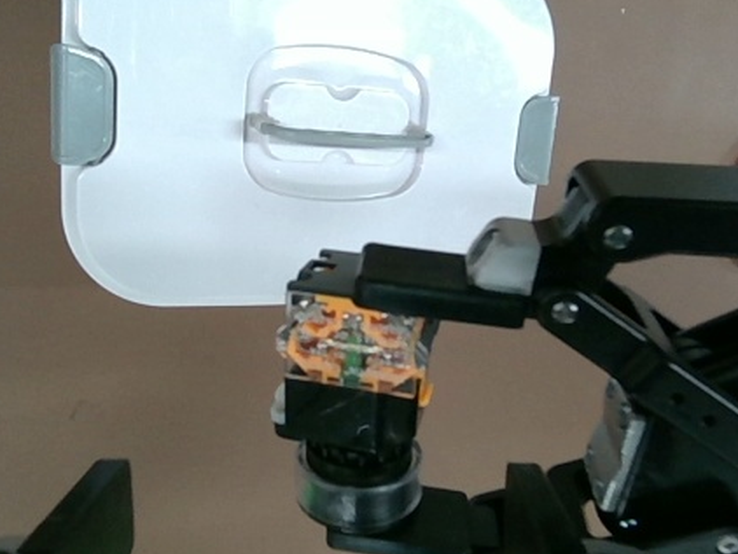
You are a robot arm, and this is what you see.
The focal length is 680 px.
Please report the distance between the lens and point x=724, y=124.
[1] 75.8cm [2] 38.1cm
1

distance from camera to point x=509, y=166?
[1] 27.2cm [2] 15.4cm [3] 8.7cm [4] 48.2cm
4

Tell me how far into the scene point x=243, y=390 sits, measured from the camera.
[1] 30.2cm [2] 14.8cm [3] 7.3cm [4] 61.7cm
4

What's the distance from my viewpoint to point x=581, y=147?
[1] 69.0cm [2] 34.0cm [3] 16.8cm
1

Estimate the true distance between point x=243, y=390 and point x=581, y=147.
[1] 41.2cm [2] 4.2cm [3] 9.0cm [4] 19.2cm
1

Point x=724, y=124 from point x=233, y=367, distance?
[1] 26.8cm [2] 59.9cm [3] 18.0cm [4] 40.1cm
2

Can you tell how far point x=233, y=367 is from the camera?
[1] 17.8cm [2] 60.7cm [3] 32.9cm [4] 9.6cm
2

